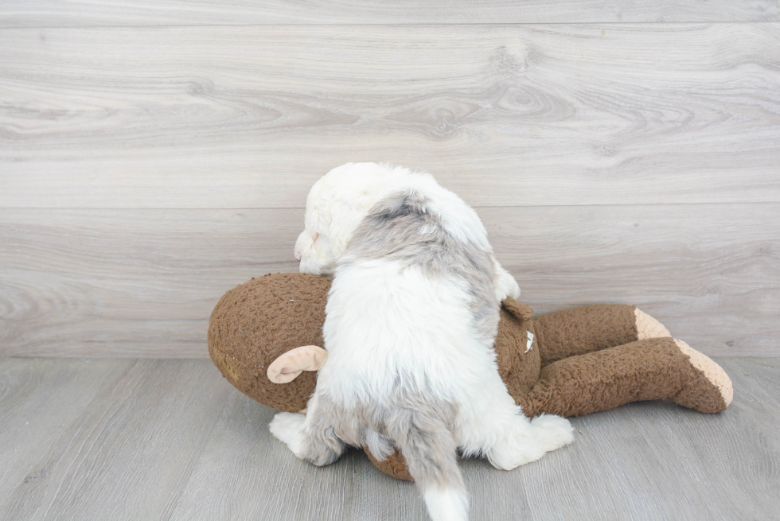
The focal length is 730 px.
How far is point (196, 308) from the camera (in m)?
0.865
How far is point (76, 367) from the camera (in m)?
0.878
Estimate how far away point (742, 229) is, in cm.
81.0
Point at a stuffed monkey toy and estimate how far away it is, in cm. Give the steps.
Position in the image: (523, 345)
Endpoints: (208, 333), (730, 381)
Apparent span = sqrt((730 - 208)^2 + (381 - 333)^2) = 524 px
True span ≈ 51.0 cm
Depth = focal length * true span / apparent span = 730 * 51.0 / 524 = 71.0 cm
